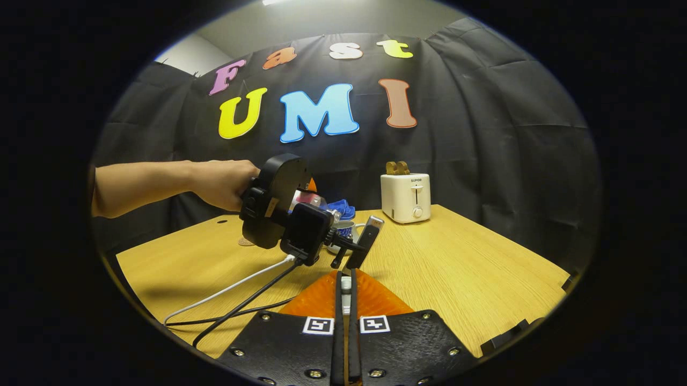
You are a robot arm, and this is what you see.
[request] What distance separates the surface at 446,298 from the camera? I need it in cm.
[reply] Roughly 15.7 centimeters
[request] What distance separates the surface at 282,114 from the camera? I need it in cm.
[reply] Roughly 67.7 centimeters
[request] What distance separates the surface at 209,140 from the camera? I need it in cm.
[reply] Roughly 68.2 centimeters
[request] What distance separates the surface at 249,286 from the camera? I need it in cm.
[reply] Roughly 21.8 centimeters
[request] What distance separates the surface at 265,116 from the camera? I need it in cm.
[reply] Roughly 67.6 centimeters
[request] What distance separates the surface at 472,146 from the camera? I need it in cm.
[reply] Roughly 58.5 centimeters
